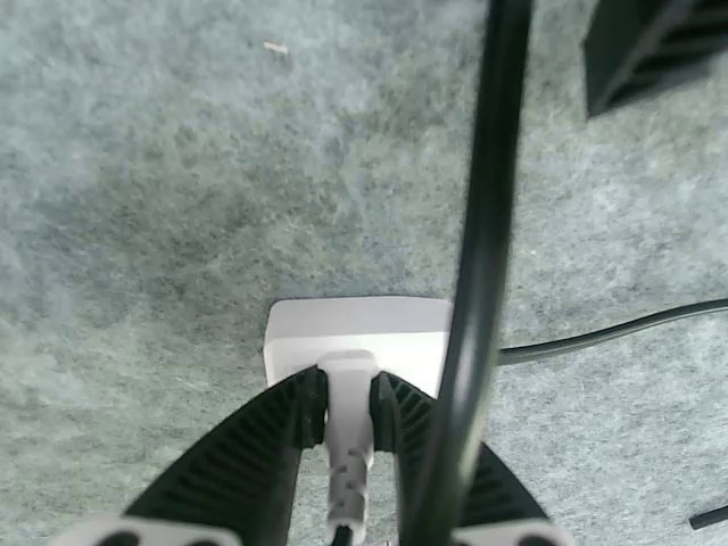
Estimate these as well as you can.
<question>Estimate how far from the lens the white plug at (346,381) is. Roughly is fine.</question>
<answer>approx. 5 in</answer>
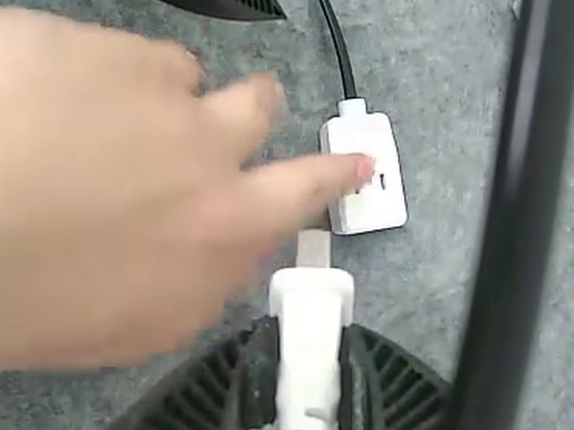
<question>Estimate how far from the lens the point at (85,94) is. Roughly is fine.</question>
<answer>approx. 6 in</answer>
